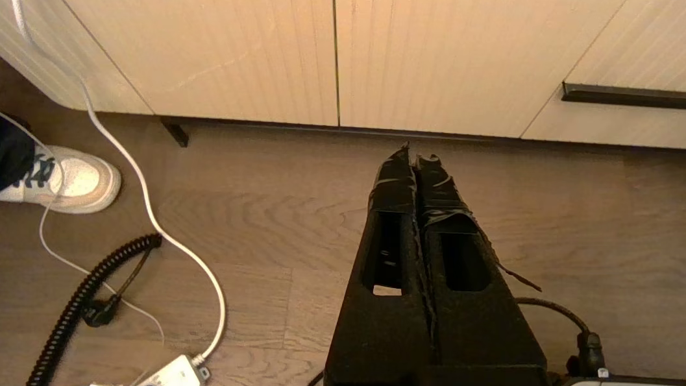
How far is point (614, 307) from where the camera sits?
2.326 ft

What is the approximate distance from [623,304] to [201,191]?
2.559ft

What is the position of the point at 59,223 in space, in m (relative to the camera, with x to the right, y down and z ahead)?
(-0.512, 0.054, 0.810)

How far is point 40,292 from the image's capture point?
0.765 metres

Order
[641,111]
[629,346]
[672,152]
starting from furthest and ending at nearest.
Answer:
[672,152]
[629,346]
[641,111]

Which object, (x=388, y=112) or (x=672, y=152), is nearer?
(x=388, y=112)

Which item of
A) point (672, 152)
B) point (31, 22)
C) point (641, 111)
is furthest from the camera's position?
point (672, 152)

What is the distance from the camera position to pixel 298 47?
0.512 meters

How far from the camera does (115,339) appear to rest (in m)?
0.726

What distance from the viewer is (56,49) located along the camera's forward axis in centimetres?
55.5

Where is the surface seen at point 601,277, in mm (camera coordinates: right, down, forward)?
(459, 149, 730)

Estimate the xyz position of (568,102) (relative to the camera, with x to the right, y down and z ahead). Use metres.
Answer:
(0.320, -0.128, 0.582)

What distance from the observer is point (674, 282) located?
721mm

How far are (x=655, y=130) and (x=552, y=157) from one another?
205mm

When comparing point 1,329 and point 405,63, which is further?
point 1,329

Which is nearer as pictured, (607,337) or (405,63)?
(405,63)

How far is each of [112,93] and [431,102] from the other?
1.532ft

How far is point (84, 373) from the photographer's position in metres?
0.709

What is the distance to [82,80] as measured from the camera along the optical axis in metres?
0.617

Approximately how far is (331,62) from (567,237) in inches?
21.23

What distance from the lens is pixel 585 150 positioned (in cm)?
82.3

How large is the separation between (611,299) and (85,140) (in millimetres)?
1025

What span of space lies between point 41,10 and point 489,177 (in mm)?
712
